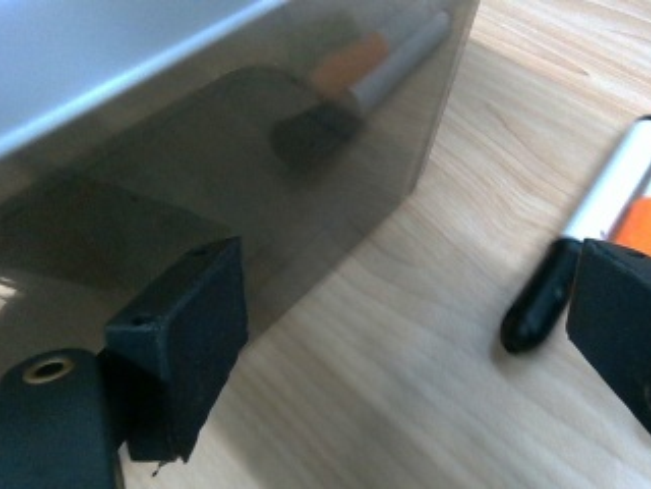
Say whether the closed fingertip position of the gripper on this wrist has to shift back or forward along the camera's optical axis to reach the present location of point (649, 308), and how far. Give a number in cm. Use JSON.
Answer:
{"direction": "back", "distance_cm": 4.2}

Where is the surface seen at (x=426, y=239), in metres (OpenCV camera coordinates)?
(0.040, -0.002, 0.173)

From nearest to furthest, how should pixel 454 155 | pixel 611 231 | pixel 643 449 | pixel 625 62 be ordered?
pixel 643 449
pixel 611 231
pixel 454 155
pixel 625 62

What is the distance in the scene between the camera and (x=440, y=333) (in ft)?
0.502

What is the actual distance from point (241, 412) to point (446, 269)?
3.47 inches

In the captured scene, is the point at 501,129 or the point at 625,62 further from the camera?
the point at 625,62

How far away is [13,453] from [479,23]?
0.279 metres

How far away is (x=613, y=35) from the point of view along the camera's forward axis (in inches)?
9.38

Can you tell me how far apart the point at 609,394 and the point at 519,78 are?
161 millimetres

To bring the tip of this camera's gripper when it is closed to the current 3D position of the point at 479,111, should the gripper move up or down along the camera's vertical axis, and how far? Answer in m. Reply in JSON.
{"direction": "up", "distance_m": 0.072}

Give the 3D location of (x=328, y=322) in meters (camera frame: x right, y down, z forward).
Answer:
(0.001, 0.028, 0.158)

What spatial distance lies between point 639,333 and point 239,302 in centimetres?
7.6

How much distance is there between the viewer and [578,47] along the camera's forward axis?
0.767ft

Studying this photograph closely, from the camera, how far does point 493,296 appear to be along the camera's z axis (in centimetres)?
15.9

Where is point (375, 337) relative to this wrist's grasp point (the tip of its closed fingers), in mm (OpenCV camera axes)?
(-1, 26, 43)

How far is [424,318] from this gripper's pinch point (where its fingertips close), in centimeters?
5.2

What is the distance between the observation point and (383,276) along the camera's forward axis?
0.166 meters

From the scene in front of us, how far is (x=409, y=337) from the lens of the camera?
6.02 inches

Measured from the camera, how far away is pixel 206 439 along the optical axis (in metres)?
0.141

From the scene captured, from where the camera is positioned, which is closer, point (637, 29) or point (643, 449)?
point (643, 449)

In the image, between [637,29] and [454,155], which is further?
[637,29]

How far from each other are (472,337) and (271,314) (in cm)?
7.0

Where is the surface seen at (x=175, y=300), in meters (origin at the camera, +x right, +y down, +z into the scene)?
(-0.023, 0.009, 0.071)

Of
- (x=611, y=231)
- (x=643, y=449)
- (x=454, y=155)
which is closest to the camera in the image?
(x=643, y=449)

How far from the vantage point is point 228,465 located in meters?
0.136

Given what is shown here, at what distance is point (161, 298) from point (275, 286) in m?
0.068

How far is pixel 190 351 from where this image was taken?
72 mm
